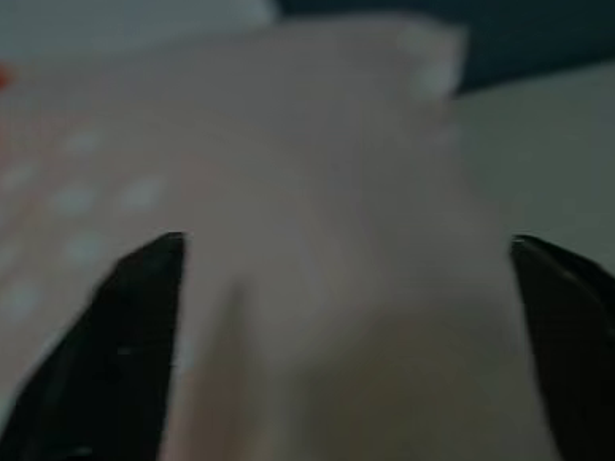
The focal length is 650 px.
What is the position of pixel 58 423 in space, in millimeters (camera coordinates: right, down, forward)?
(-27, 21, 72)

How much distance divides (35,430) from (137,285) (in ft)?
0.081

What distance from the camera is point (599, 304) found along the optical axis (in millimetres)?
85

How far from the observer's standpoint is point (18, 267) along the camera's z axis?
179mm

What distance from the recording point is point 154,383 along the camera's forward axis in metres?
0.097

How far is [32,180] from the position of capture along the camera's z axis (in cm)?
19.4

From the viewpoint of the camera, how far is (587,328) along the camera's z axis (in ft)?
0.288

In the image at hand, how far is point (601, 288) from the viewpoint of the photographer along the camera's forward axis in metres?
0.088

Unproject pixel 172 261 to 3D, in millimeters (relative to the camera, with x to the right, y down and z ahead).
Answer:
(-22, 5, 104)

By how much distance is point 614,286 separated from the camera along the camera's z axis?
0.294 ft

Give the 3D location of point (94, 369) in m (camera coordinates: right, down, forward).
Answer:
(-0.025, 0.016, 0.079)

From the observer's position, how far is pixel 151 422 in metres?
0.096

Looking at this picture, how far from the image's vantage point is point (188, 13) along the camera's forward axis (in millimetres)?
379

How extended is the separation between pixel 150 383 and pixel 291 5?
0.369 meters
